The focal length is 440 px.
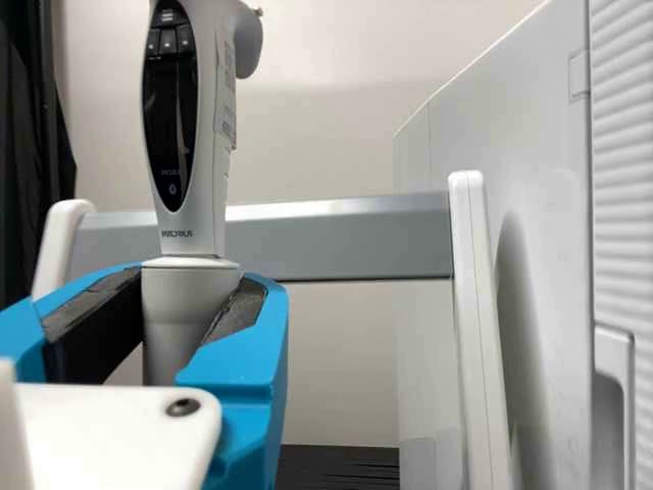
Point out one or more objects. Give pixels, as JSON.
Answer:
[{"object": "pipette", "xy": [191, 123]}]

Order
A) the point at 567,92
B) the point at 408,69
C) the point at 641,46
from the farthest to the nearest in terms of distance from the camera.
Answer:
the point at 408,69, the point at 567,92, the point at 641,46

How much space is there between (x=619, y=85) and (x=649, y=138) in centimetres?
2.7

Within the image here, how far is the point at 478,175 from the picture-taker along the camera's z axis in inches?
9.75

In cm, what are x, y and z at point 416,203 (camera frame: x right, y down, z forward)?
(5.2, -2.4, 25.7)

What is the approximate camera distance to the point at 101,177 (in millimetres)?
984

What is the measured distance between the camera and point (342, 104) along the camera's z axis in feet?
2.803

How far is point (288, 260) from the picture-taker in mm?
263

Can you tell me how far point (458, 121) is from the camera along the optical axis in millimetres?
338

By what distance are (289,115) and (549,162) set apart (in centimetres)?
71.0

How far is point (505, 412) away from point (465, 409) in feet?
0.060

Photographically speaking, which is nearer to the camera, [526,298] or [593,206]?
[593,206]

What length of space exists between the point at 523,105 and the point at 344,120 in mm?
634

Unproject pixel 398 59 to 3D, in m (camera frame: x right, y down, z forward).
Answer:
(0.134, -0.345, 0.830)

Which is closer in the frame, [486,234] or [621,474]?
[621,474]

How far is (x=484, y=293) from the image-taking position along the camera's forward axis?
0.230m

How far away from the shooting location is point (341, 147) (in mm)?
858

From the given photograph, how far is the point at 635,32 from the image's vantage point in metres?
0.169
